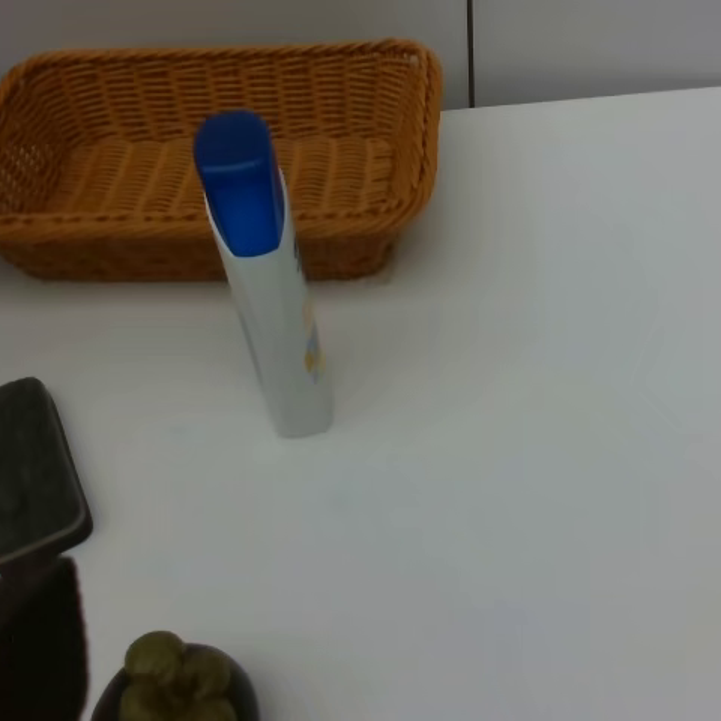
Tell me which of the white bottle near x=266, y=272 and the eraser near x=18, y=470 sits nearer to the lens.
white bottle
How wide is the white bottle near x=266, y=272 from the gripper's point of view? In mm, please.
32
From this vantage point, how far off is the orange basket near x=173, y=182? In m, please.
0.621
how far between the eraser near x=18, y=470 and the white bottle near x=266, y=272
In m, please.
0.168
